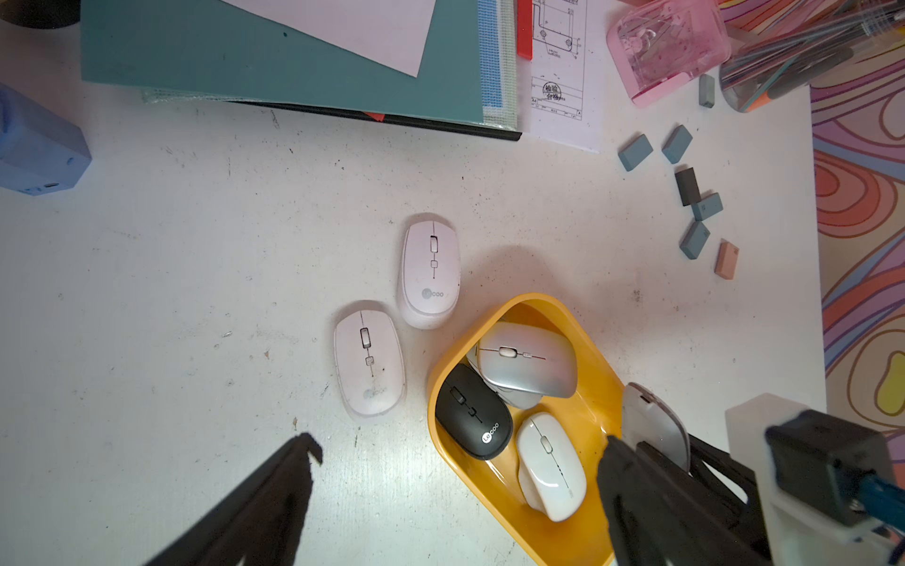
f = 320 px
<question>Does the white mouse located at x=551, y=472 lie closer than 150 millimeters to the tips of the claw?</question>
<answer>nope</answer>
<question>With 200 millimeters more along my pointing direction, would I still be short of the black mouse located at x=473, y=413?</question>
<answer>nope</answer>
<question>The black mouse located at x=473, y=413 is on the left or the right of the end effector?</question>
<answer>right</answer>
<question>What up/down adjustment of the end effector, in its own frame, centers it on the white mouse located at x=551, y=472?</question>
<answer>224 millimeters down</answer>
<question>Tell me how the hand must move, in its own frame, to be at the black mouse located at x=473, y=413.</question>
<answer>19 millimeters to the right; 158 millimeters down; 154 millimeters forward</answer>
